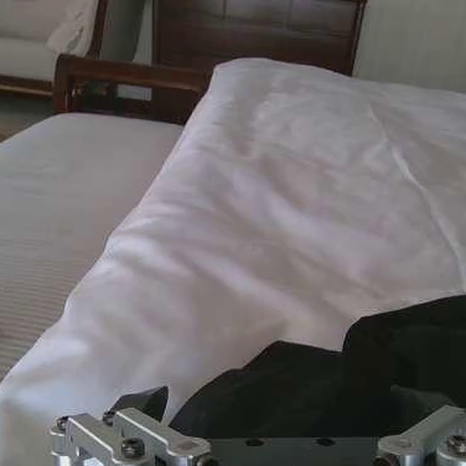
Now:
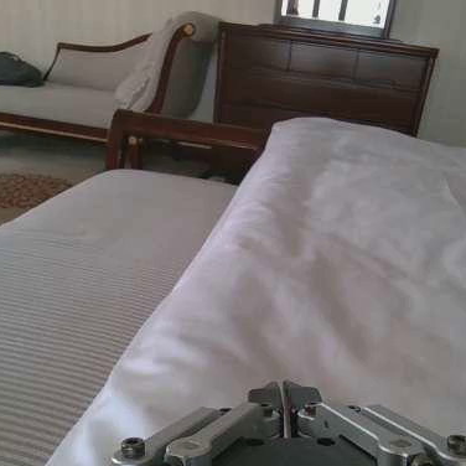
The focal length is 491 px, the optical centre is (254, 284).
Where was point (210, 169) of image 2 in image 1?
[151, 119]
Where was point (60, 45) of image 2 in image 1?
out of view
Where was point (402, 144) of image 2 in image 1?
[334, 79]
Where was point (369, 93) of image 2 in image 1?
[304, 39]
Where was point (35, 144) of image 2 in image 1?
out of view
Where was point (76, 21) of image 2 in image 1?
out of view
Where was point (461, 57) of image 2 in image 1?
[390, 2]
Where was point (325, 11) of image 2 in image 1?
out of view
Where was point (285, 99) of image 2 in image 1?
[222, 46]
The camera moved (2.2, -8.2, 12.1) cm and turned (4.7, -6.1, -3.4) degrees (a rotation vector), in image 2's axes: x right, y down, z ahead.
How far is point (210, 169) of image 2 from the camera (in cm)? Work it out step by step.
In image 1: (151, 119)
Lens distortion: small
Without the rotation = (151, 119) rotated by (-4.7, 6.1, 3.4) degrees = (215, 161)
Parallax in y = 161 - 169 = -8 px, too small to triangulate
Estimated depth ≈ 290.5 cm
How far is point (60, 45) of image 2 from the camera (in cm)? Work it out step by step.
In image 1: out of view, so can't triangulate
Estimated depth ≈ 316.5 cm
